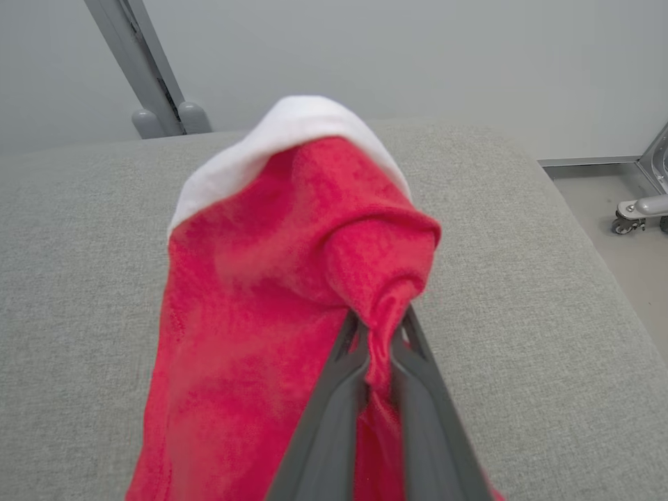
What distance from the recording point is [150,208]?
0.935ft

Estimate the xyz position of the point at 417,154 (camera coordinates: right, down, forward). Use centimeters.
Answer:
(7.8, -9.0, 32.1)

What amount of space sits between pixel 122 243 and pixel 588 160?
85.7cm

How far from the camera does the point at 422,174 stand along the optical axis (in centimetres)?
30.2

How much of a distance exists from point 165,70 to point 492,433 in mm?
615

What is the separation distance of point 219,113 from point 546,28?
54.0 centimetres

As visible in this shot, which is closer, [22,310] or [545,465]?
[545,465]

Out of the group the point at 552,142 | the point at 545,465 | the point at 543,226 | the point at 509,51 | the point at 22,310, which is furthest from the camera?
the point at 552,142

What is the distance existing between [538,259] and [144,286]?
27.3 centimetres

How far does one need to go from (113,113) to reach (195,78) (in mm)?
146

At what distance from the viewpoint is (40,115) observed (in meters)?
0.58

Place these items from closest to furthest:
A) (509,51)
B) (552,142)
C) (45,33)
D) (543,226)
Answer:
(543,226)
(45,33)
(509,51)
(552,142)

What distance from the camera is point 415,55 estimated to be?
0.55 meters

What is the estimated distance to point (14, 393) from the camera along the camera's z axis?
195 millimetres

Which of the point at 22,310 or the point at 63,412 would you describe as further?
the point at 22,310

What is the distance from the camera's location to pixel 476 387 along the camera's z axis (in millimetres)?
182

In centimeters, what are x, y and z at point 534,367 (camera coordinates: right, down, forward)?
(12.0, 7.0, 18.8)

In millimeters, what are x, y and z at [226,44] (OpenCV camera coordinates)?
(-151, -291, 525)

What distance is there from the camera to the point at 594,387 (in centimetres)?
17.9

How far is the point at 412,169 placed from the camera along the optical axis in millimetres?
306

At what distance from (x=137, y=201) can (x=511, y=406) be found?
0.31m

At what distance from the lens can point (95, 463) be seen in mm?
171

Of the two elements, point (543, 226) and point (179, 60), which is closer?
point (543, 226)
